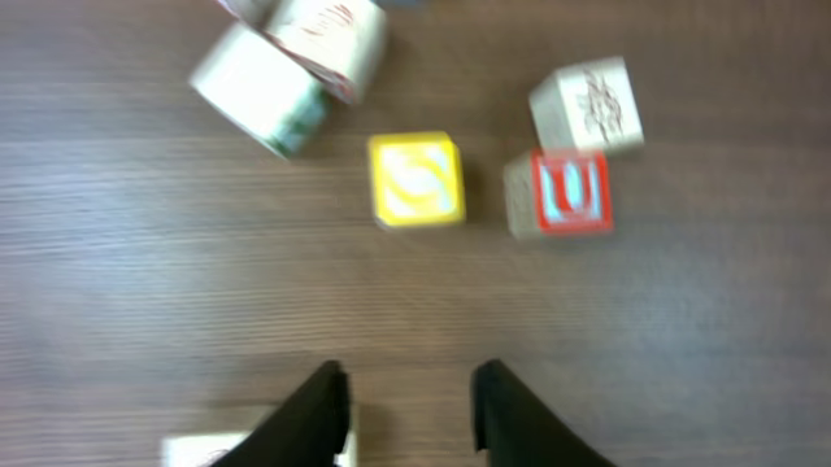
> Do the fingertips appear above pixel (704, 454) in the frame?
Yes.
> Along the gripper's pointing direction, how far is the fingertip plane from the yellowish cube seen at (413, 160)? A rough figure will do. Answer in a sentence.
The forward distance from the fingertips along the gripper's pointing direction to the yellowish cube seen at (413, 160) is 8 cm.
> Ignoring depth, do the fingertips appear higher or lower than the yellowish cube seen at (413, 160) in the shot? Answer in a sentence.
In the shot, the fingertips appear lower than the yellowish cube seen at (413, 160).
